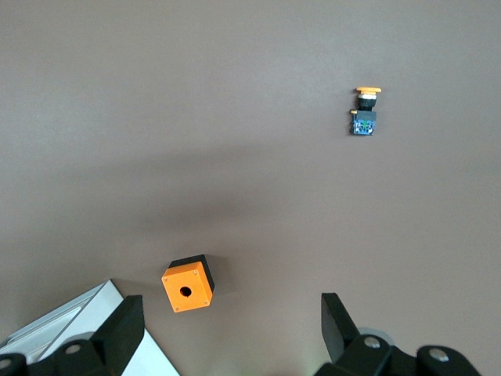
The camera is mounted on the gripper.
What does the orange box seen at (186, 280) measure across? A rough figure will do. 0.09 m
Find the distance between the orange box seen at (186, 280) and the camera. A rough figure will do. 0.56 m
